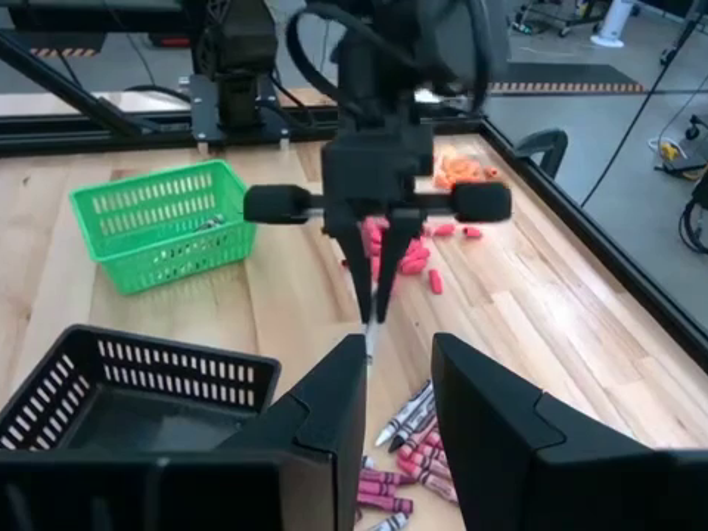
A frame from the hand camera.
To centre the black basket @ x=123, y=391 in the photo, should the black basket @ x=123, y=391 be slid right or left, as seen from the camera? -> Right
Suppose two copies of the black basket @ x=123, y=391 slid sideways at the same speed in opposite directions. Which way, left or right, is the one that exits the photo first going? -> Left
